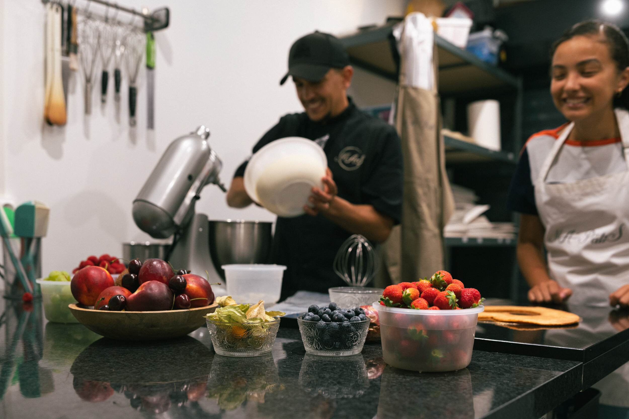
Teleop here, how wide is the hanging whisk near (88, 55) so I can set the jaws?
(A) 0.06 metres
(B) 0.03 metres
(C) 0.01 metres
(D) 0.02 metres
A
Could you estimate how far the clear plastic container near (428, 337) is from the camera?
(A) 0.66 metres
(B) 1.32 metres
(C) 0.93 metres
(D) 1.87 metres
B
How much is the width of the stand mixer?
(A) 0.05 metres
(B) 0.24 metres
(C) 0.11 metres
B
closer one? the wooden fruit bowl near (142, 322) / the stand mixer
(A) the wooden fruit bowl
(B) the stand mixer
A
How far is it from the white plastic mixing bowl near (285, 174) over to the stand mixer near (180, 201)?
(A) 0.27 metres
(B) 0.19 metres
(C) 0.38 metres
A
